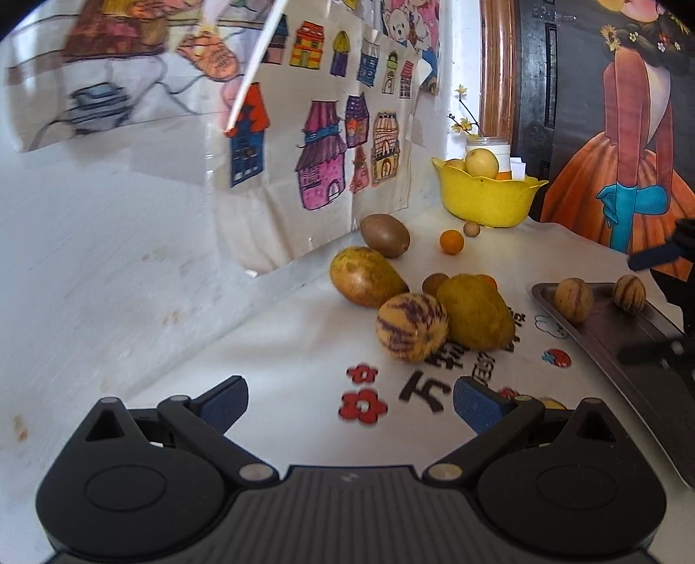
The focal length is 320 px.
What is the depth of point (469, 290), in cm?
23.4
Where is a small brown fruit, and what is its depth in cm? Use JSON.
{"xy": [573, 300], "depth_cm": 27.5}
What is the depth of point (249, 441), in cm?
17.2
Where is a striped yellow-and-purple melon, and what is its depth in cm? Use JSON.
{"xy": [411, 322], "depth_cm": 21.4}
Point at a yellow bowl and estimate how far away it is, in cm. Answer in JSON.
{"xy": [483, 200], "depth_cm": 48.4}
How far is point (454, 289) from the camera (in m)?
0.239
